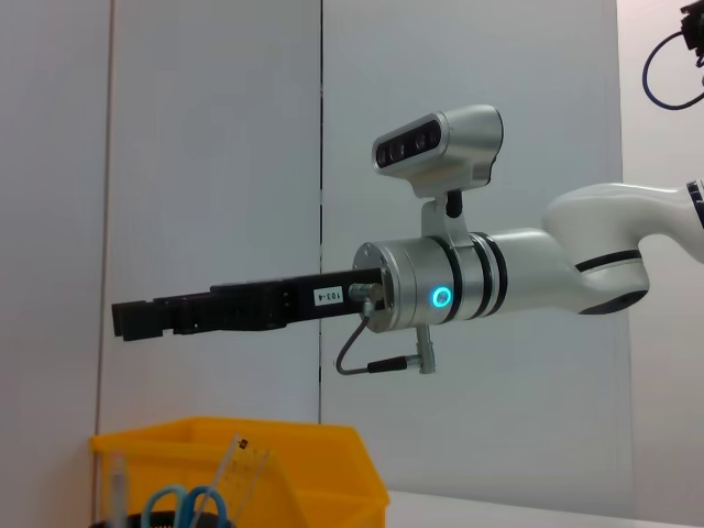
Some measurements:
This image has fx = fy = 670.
Along the viewing direction, how far away is the spot at pixel [44, 101]?
about 536 millimetres
distance from the spot at pixel [119, 25] to the spot at pixel [553, 365]?
about 609 millimetres
Compared with the spot at pixel [300, 465], is the spot at pixel [622, 405] closer to the camera? True or false?
false
what depth is the spot at pixel [553, 365] at
about 822 millimetres
Tell which is farther away: the spot at pixel [200, 86] or the spot at pixel [657, 120].
the spot at pixel [657, 120]
